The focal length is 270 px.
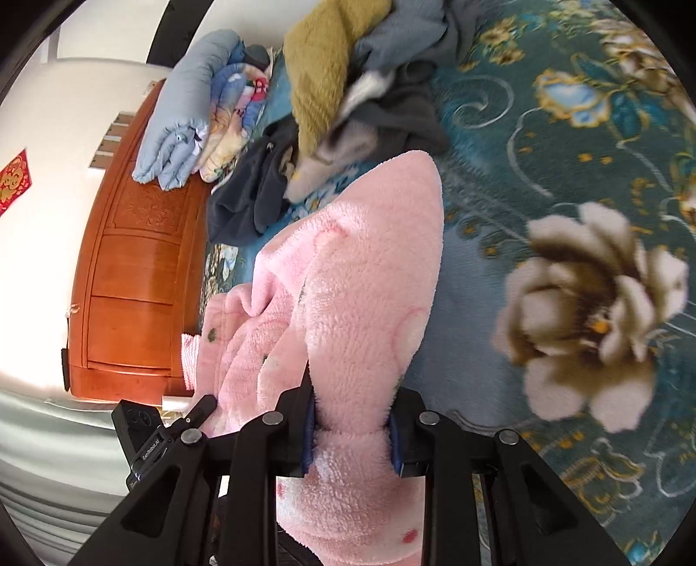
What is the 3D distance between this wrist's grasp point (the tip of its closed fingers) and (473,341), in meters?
0.112

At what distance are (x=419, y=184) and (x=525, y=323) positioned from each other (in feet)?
0.385

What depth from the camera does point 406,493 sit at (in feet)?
0.266

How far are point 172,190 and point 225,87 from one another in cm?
49.7

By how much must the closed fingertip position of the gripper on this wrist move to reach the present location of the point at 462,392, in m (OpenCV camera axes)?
(0.088, 0.036, 0.056)

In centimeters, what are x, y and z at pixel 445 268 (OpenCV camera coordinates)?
(8.2, -2.6, 21.2)

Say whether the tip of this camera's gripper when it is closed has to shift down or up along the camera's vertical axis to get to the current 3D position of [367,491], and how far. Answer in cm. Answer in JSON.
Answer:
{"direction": "down", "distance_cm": 3.4}

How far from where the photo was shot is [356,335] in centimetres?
10.4

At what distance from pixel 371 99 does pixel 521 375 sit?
282 millimetres

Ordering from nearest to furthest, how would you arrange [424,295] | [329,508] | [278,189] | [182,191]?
[329,508] < [424,295] < [278,189] < [182,191]

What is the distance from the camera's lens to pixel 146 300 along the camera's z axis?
33.33 inches

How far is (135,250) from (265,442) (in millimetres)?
1142

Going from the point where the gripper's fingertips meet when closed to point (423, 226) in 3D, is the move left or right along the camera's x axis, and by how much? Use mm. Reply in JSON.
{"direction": "right", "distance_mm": 36}

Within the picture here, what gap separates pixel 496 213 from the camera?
0.595 feet

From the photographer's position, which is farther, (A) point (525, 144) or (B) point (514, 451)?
(A) point (525, 144)

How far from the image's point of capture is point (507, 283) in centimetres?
17.0

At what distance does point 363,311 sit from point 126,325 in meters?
1.105

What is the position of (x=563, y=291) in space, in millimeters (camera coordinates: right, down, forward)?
(145, -5, 136)

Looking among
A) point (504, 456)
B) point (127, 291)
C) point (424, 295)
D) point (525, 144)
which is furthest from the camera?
point (127, 291)

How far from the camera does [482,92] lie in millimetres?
185

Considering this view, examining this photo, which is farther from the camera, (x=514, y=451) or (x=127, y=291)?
(x=127, y=291)

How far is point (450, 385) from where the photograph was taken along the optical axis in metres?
0.194

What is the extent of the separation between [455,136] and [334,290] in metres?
0.218

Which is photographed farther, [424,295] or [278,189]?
[278,189]

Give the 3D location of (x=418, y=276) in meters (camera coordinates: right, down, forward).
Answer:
(0.032, -0.010, 0.118)

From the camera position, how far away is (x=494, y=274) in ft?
0.590

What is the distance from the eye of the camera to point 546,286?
0.146 m
